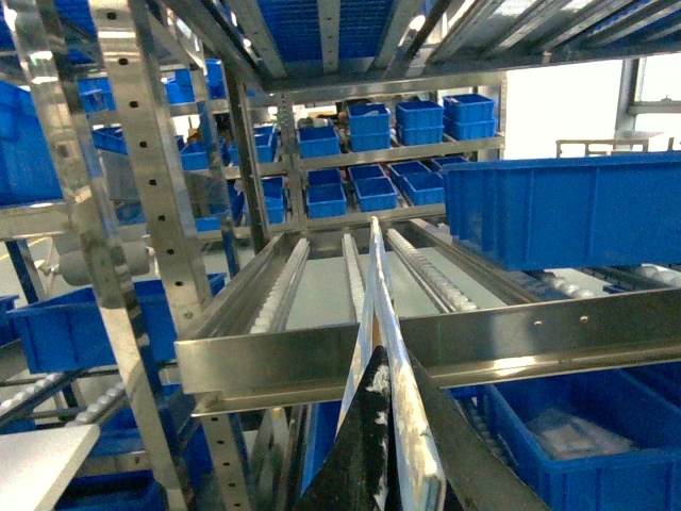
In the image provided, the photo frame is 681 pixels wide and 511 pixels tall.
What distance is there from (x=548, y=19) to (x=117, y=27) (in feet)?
3.007

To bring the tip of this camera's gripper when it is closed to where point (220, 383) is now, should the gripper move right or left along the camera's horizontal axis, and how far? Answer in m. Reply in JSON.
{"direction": "left", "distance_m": 0.174}

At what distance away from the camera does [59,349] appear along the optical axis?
1.131 m

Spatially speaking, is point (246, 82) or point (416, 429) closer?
point (416, 429)

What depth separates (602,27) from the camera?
3.585 feet

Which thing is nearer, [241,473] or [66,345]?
[241,473]

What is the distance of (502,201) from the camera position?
686 millimetres

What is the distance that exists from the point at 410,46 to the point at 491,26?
0.664 feet

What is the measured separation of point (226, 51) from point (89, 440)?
29.40 inches

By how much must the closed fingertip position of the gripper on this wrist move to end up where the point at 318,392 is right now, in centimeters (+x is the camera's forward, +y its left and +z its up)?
(45.3, 5.1, -14.2)

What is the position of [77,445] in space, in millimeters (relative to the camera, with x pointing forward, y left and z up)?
(649, 417, -277)

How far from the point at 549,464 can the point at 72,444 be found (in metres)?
0.821

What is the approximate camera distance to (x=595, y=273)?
28.18 inches

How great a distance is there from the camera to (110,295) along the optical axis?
1.905 feet

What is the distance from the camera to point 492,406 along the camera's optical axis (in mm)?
1082

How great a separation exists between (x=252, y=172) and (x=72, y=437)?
723mm

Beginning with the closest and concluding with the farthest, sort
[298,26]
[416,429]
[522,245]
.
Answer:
[416,429]
[522,245]
[298,26]

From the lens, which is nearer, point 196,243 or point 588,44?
point 196,243

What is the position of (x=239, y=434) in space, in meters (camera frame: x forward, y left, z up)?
(0.766, 0.199, -0.306)

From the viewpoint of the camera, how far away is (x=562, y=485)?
808 mm

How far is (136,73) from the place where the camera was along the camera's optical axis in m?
0.534

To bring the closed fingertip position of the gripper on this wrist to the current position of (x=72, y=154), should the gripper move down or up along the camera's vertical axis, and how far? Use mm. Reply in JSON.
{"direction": "up", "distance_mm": 153}

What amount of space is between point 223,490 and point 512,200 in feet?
2.269

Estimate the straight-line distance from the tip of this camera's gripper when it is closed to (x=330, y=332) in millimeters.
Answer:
430

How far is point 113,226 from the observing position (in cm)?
56.1

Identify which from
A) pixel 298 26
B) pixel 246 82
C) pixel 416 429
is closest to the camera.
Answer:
pixel 416 429

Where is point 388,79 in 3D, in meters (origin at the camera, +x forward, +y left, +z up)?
(1.227, -0.108, 0.530)
